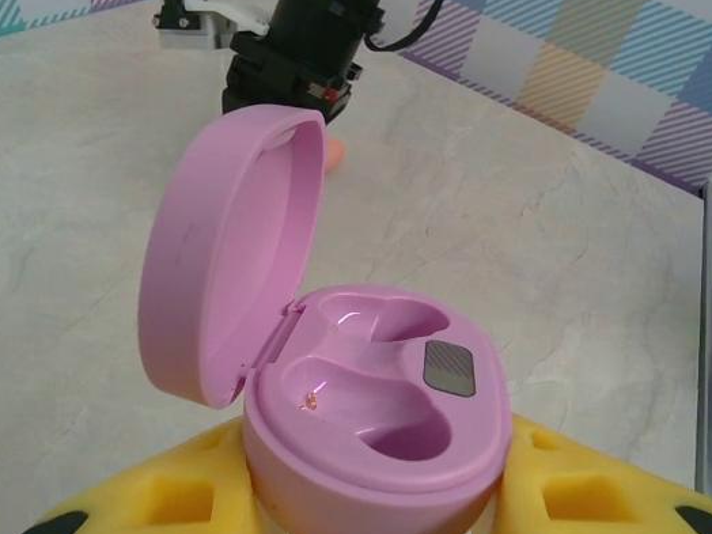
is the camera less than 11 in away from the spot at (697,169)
no
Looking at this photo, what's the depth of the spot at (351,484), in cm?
6.3
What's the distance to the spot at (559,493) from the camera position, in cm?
6.6
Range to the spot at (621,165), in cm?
63.0
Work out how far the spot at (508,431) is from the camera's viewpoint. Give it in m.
0.074
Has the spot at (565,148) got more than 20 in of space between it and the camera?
yes
